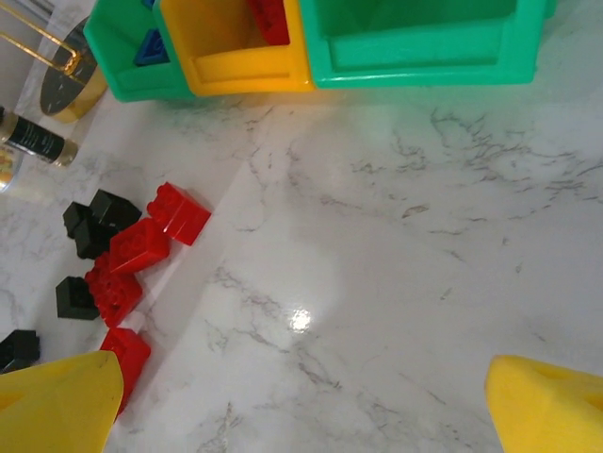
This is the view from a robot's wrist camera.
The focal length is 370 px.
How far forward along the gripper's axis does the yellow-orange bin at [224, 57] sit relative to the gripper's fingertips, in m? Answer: 0.222 m.
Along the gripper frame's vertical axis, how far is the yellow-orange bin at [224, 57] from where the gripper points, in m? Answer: Up: 0.074 m.
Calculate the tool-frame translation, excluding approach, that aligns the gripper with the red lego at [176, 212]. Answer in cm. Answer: Left: 9.9 cm, down: 3.6 cm.
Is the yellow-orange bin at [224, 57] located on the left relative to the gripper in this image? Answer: Yes.
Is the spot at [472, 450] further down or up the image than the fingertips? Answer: Down.
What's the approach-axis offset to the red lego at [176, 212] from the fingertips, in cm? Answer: 19.6 cm.
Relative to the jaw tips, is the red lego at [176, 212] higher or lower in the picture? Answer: Higher.
